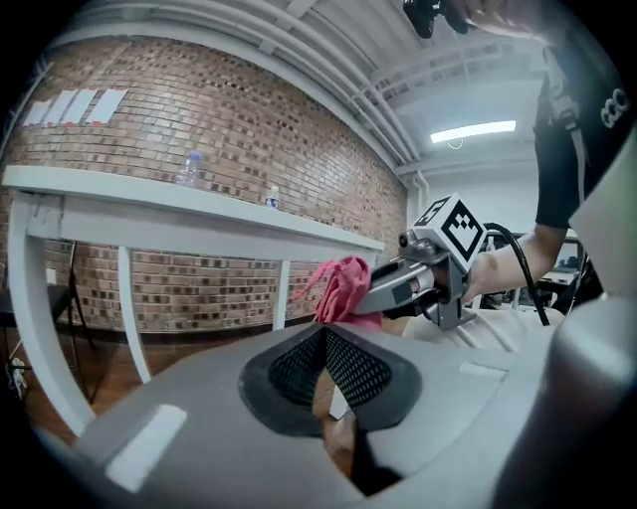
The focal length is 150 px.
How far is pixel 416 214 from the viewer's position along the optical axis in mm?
2862

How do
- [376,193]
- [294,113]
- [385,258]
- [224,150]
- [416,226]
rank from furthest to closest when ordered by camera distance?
[385,258], [376,193], [294,113], [224,150], [416,226]

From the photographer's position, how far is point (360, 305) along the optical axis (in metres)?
0.155

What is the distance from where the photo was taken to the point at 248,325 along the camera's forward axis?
987 mm

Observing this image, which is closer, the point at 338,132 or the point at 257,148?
the point at 257,148

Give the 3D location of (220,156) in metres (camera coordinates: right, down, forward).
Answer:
(-0.668, -0.618, 0.791)

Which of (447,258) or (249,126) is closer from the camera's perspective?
(447,258)

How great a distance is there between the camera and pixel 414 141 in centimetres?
203.0

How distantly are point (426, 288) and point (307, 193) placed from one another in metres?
1.276

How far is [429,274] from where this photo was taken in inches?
5.62

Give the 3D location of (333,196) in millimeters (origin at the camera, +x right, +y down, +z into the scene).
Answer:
(128, -551, 1499)

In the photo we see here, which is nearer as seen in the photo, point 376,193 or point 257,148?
point 257,148

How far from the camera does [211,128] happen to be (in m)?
0.710

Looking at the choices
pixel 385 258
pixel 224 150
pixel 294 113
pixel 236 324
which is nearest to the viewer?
pixel 224 150

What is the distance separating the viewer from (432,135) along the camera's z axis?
139.4 centimetres

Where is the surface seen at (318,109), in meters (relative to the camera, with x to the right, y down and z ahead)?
(-0.038, -1.522, 1.281)

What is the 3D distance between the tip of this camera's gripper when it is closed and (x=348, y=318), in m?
0.061

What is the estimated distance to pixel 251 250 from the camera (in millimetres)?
211

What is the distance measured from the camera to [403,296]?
0.146 m

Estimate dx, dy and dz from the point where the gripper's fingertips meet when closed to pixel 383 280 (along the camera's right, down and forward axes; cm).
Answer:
(6.2, -1.8, 5.1)

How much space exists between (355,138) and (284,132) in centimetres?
112.1

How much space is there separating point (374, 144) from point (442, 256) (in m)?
2.600

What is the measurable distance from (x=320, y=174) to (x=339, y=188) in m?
0.283

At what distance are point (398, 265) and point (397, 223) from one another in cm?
286.6

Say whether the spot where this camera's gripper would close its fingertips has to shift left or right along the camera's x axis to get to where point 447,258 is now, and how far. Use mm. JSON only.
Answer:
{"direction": "right", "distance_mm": 120}

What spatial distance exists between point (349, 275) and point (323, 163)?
153.6 cm

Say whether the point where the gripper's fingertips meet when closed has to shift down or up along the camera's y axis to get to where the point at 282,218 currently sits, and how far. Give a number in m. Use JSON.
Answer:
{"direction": "up", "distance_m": 0.101}
